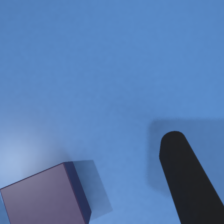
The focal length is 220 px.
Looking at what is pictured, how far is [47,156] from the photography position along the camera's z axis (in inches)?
5.01

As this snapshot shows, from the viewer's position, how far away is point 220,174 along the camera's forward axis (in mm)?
128

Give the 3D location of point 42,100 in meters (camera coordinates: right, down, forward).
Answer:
(-0.041, -0.007, 0.134)

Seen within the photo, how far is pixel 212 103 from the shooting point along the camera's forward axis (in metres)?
0.137

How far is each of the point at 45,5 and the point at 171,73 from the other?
93mm

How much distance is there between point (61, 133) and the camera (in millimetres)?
130

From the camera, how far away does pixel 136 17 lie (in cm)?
14.7

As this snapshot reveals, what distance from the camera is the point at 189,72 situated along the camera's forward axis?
14.0 centimetres

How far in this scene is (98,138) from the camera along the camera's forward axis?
130 mm

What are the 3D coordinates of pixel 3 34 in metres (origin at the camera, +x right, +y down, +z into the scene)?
(-0.069, -0.049, 0.142)

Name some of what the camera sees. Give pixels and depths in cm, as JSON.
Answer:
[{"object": "cube", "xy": [47, 198], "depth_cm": 9.5}]

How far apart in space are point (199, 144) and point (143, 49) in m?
0.067

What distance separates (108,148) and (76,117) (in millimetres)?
26

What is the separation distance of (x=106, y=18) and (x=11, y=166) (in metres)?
0.107

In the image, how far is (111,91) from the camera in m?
0.136
